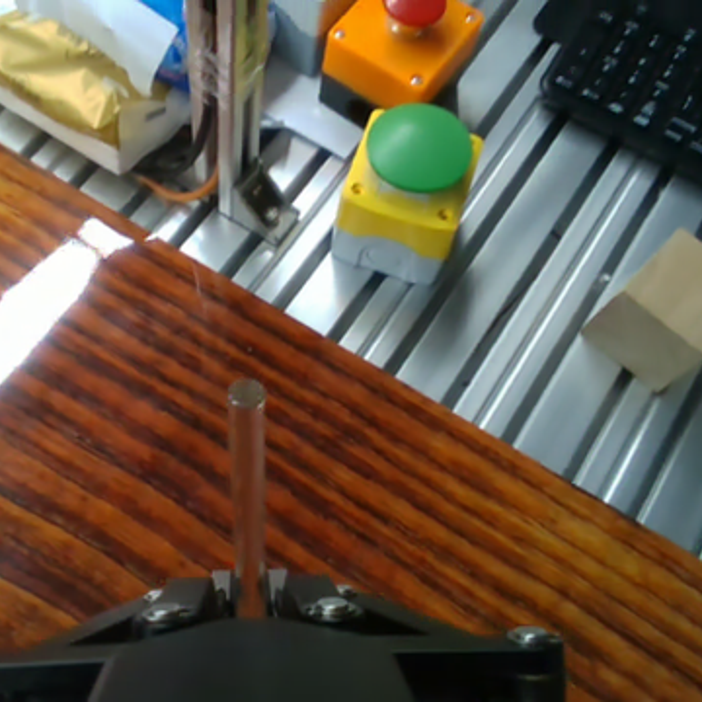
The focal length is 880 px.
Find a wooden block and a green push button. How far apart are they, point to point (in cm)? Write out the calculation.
Wooden block: pixel (660, 328), depth ≈ 49.7 cm
Green push button: pixel (418, 137), depth ≈ 49.8 cm
Gap in the image plane ≈ 17.3 cm
Depth gap = 49.8 - 49.7 = 0.1 cm
Distance = √(gap in the image plane² + depth gap²) = √(17.3² + 0.1²) = 17.3 cm
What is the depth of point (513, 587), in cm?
48.0
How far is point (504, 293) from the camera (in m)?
0.560
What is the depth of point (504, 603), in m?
0.477
